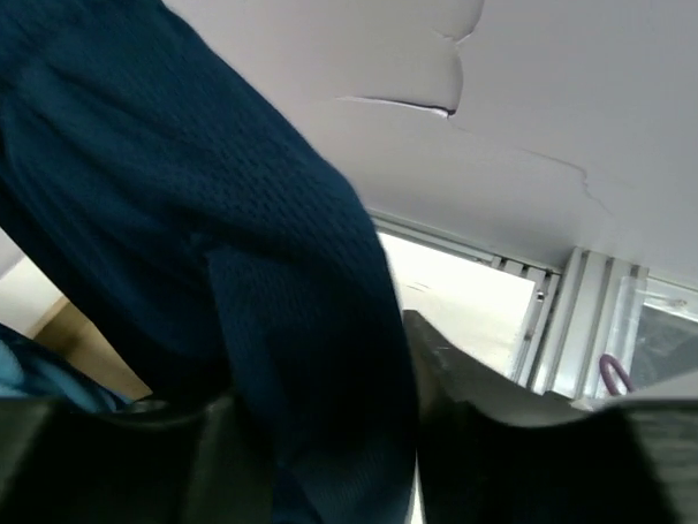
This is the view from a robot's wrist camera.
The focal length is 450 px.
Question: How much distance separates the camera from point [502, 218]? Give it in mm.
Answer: 592

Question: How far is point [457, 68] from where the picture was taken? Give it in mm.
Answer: 474

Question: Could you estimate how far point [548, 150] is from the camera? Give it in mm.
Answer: 492

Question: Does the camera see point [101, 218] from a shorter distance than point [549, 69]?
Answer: Yes

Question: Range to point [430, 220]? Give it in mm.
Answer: 662

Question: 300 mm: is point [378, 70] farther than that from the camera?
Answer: Yes

